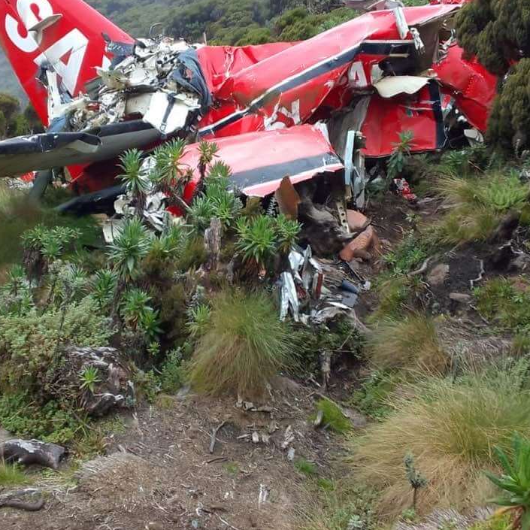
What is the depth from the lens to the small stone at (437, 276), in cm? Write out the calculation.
Edge pixels: (437, 263), (437, 286)
Physical span across the view ≈ 21.3 cm
Span in pixels = 286 − 263 = 23 px
Focal length ≈ 580 px
Distance from the camera = focal length × physical span ÷ span in pixels = 580 × 21.3 ÷ 23 = 537.1 cm
